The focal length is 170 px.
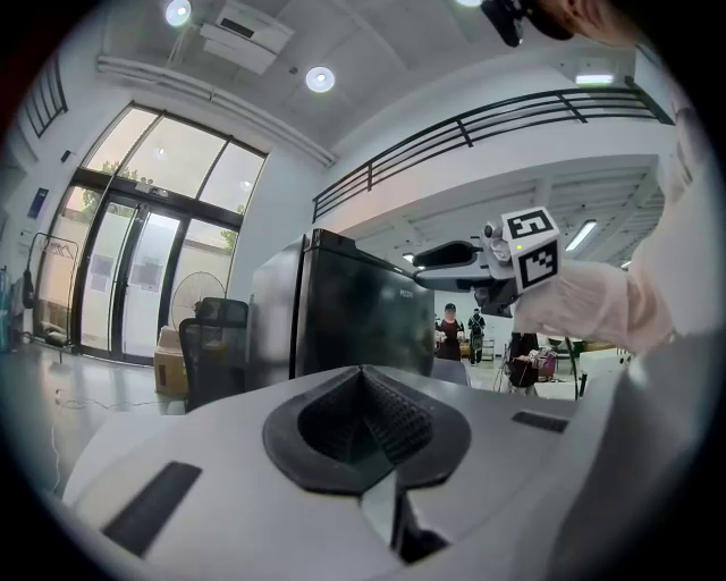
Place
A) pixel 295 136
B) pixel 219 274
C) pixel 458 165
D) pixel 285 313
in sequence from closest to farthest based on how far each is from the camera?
pixel 285 313 < pixel 458 165 < pixel 219 274 < pixel 295 136

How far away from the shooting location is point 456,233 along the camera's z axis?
2.786 m

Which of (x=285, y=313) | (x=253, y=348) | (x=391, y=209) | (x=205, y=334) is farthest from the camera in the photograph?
(x=391, y=209)

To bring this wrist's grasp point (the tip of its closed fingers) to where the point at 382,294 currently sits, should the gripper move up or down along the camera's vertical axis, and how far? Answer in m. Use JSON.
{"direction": "up", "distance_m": 0.037}

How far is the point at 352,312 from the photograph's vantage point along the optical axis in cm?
25.4

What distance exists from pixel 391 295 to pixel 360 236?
10.356 feet

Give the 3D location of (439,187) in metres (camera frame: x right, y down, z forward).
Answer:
(0.841, -1.046, 1.594)

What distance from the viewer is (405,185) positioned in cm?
195.1

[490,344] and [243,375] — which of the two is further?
[490,344]

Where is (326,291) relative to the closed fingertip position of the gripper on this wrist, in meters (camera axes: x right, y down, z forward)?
(-0.055, -0.045, 0.118)

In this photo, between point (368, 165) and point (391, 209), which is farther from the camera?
point (368, 165)

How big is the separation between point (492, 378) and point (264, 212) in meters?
6.277

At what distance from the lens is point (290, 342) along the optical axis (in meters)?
0.218

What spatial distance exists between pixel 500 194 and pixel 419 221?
1267mm

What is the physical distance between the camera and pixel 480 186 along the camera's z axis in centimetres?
137.3

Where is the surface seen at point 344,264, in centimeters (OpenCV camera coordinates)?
(-2.5, -3.0, 25.2)

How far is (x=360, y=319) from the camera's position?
0.865 ft

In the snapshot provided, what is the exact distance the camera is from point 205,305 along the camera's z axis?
0.790 m

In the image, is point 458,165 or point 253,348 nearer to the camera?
point 253,348

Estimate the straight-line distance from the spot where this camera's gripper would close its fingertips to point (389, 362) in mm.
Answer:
217

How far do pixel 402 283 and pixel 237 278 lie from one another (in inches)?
121.90

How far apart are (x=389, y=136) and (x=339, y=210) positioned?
5.658 feet

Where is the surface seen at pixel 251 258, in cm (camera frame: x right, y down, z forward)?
(-195.6, -48.1, 272.1)

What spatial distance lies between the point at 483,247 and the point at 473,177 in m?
1.799

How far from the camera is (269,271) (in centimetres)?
34.7

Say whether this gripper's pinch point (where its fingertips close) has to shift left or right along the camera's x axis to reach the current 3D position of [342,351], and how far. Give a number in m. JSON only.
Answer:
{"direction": "left", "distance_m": 0.035}

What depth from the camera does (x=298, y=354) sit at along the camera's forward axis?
0.207 metres
